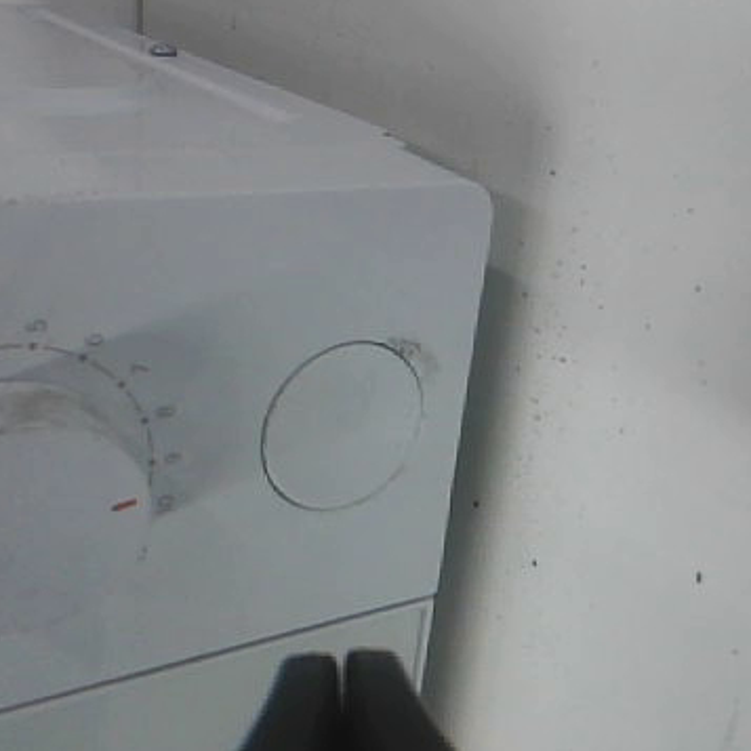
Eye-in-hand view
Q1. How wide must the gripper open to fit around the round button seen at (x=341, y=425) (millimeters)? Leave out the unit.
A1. 35

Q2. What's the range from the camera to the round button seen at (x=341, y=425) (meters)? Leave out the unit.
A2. 0.198

